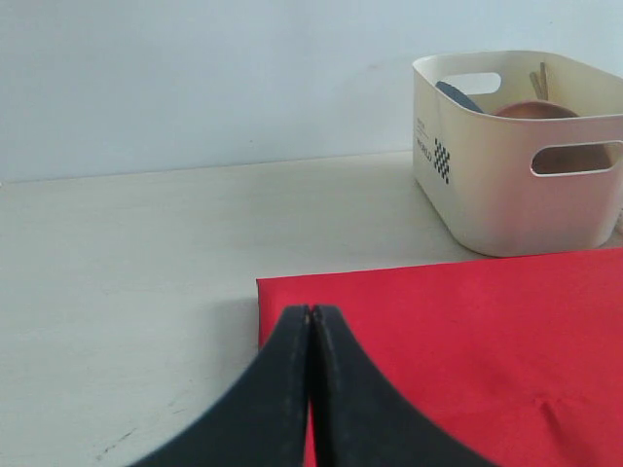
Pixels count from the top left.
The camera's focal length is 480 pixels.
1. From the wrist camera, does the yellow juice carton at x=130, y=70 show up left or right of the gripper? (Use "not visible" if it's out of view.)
not visible
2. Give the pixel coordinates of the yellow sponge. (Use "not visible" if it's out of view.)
not visible
